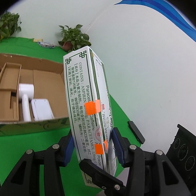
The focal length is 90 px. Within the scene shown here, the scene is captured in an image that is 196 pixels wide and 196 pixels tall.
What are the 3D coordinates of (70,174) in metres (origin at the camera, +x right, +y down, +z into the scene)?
(-0.076, 0.215, 0.187)

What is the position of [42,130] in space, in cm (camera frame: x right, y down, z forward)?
(-17.0, 9.7, 23.3)

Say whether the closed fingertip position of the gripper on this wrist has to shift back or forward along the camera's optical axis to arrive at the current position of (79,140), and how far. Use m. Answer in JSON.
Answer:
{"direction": "back", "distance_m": 0.033}

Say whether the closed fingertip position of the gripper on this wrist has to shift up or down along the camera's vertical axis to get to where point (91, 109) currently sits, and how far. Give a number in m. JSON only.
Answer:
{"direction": "up", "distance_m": 0.032}

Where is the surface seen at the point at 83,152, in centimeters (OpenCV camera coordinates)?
(-1.7, 6.3, 9.4)

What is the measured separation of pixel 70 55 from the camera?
0.335 feet

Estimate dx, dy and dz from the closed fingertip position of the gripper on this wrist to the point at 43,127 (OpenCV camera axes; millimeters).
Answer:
(-152, 39, 95)

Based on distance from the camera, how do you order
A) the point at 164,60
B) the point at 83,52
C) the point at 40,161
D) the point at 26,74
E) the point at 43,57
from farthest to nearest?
the point at 43,57 → the point at 164,60 → the point at 26,74 → the point at 83,52 → the point at 40,161

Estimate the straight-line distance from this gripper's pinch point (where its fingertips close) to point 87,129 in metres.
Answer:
0.037

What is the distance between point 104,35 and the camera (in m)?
0.872

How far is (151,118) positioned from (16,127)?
0.730 metres

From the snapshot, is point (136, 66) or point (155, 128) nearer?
point (155, 128)

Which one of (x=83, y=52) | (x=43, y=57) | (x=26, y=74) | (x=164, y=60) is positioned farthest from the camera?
(x=43, y=57)

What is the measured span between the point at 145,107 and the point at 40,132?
654 mm

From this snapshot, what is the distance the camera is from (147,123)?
59.4 cm

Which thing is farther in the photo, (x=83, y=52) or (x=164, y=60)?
(x=164, y=60)

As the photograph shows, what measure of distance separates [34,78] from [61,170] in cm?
40.4

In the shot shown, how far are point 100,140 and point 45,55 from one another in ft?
2.607

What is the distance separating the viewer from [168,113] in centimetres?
49.8

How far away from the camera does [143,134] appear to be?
603mm

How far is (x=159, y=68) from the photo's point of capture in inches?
21.49

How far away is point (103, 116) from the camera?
0.335 feet

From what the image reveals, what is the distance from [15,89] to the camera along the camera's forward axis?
21.2 centimetres

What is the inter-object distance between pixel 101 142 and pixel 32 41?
46.29 inches

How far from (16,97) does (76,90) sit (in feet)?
0.945

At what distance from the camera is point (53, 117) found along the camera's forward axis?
272mm

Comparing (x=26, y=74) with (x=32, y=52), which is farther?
(x=32, y=52)
